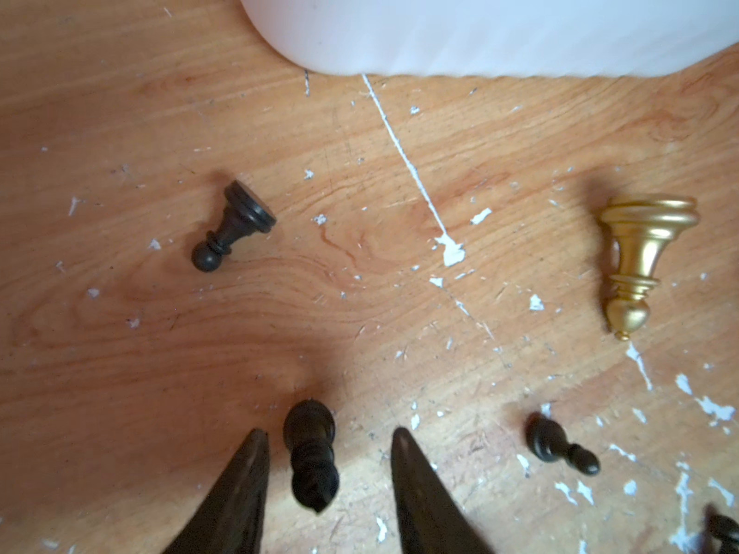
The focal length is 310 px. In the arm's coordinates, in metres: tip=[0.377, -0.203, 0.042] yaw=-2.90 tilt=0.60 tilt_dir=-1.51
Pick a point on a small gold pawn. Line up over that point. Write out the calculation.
Small gold pawn: pixel (647, 220)
Where the gripper would land: (327, 443)
Gap right in the image ~ 0.126 m
Gap up in the image ~ 0.071 m
Image right, in the arm's axes = (cos(yaw), sin(yaw)) = (cos(-2.90), sin(-2.90)) = (-0.971, -0.239)
Image up, in the arm's axes = (-sin(yaw), cos(yaw)) = (0.239, -0.971)
Move = gap right * image right + gap up * image up = 0.126 * (-0.971, -0.239) + 0.071 * (0.239, -0.971) = (-0.105, -0.099) m
New position = tip + move = (0.377, -0.203) + (-0.105, -0.099) = (0.272, -0.302) m
Length of the move = sqrt((-0.105)**2 + (-0.099)**2) = 0.144 m
Lined up already (within 0.02 m)? 0.144 >= 0.02, so no
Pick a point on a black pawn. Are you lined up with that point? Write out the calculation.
Black pawn: pixel (246, 214)
Where the gripper would land: (327, 443)
Gap right in the image ~ -0.027 m
Gap up in the image ~ 0.069 m
Image right, in the arm's axes = (cos(yaw), sin(yaw)) = (cos(-2.90), sin(-2.90)) = (-0.971, -0.239)
Image up, in the arm's axes = (-sin(yaw), cos(yaw)) = (0.239, -0.971)
Move = gap right * image right + gap up * image up = -0.027 * (-0.971, -0.239) + 0.069 * (0.239, -0.971) = (0.043, -0.061) m
New position = tip + move = (0.377, -0.203) + (0.043, -0.061) = (0.420, -0.264) m
Length of the move = sqrt(0.043**2 + (-0.061)**2) = 0.075 m
Lined up (within 0.02 m)? 0.075 >= 0.02, so no
